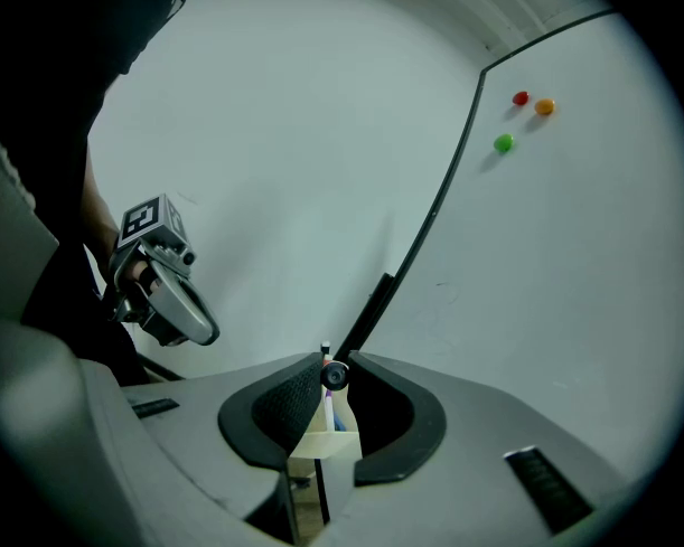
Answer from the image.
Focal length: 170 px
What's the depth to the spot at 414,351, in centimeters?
about 16.7 cm
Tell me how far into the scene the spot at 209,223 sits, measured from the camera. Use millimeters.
about 527 mm
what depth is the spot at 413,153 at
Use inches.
about 24.3 in
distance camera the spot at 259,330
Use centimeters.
about 68.9 cm
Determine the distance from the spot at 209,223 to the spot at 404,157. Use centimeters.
about 83.8 cm
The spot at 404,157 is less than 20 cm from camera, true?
no
